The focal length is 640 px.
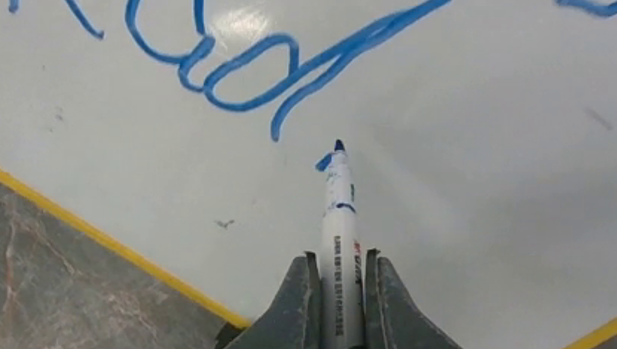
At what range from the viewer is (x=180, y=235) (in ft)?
0.854

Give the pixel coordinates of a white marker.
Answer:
(339,241)

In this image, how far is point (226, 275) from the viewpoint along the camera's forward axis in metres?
0.267

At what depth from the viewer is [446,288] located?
23.7cm

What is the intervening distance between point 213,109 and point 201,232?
0.059 metres

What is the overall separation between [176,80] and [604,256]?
154mm

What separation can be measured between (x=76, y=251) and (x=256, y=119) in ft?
0.432

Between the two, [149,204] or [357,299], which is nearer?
[357,299]

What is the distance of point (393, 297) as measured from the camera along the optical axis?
0.353 feet

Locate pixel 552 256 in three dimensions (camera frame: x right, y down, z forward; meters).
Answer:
(0.084, 0.028, 0.215)

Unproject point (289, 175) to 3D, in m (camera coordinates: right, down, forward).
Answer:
(-0.006, 0.001, 0.226)

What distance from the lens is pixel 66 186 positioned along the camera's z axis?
0.262 meters

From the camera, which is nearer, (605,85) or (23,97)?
(605,85)

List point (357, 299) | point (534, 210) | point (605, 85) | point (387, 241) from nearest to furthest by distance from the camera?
point (357, 299) → point (605, 85) → point (534, 210) → point (387, 241)

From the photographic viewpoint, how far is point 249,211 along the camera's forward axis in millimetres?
241

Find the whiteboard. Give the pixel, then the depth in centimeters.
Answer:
(501, 213), 21.0 centimeters

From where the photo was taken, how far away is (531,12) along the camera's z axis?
0.170 metres

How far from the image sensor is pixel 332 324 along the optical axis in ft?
0.330

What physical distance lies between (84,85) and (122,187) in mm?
44
